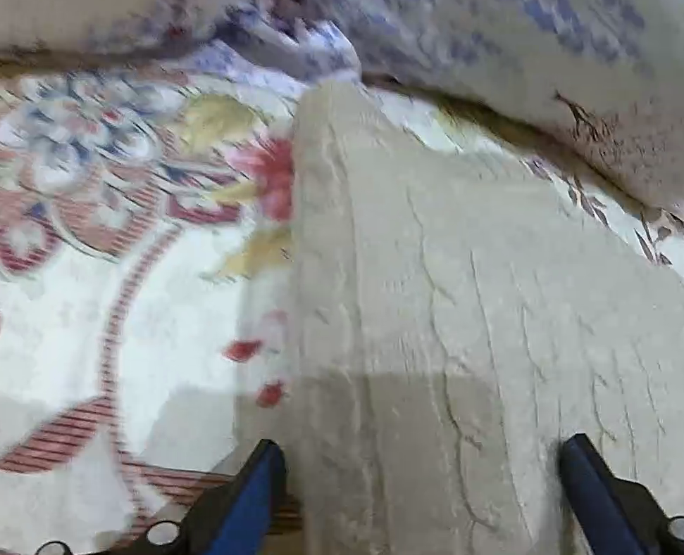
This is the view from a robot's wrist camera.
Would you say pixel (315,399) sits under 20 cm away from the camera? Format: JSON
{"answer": true}
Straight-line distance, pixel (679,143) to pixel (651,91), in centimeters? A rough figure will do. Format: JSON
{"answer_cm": 6}
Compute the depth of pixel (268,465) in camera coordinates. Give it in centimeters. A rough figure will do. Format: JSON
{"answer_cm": 10}
